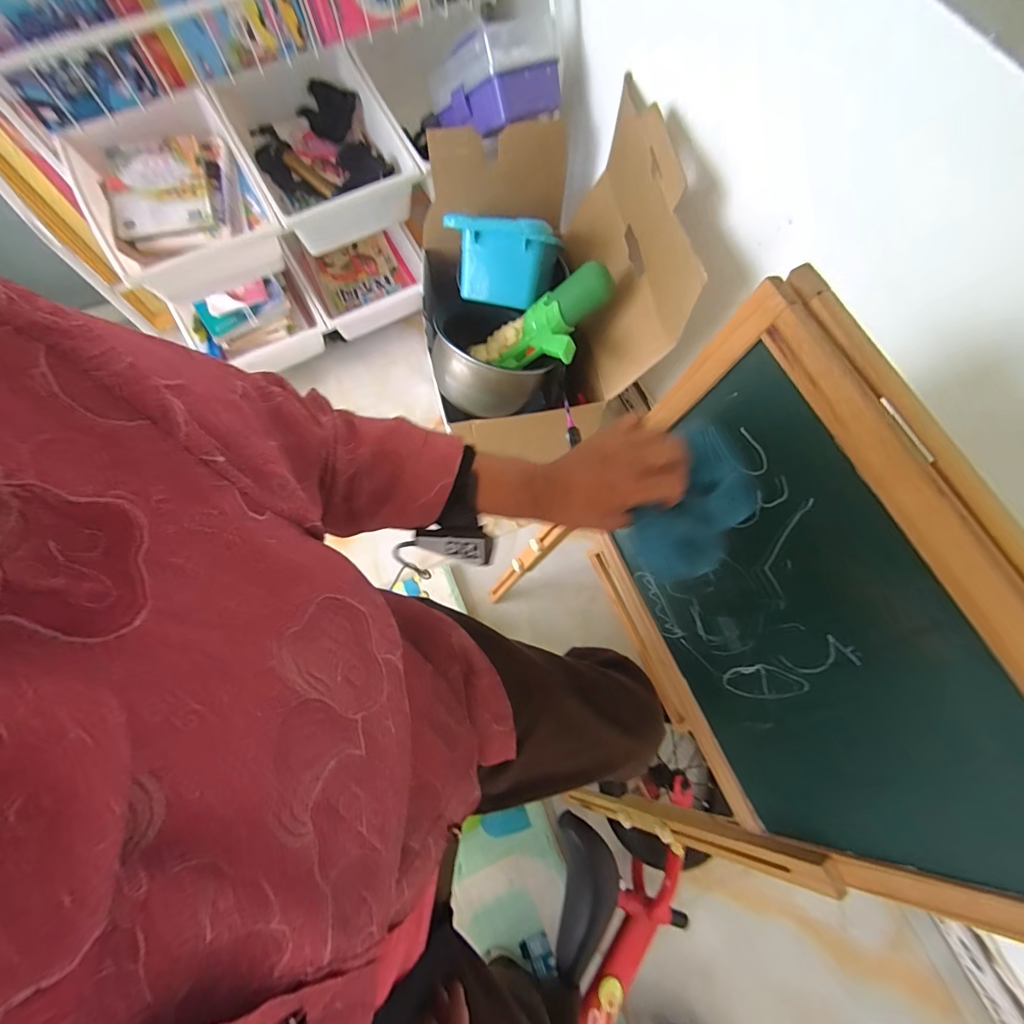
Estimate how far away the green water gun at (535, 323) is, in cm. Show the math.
Edge pixels: (481, 362), (607, 268)
Actual size ~ 29.1 cm
Apparent size = sqrt((607 - 481)**2 + (362 - 268)**2) = 157 px
Focal length ~ 450 px
Distance = focal length * actual size / apparent size = 450 * 29.1 / 157 = 83.4 cm
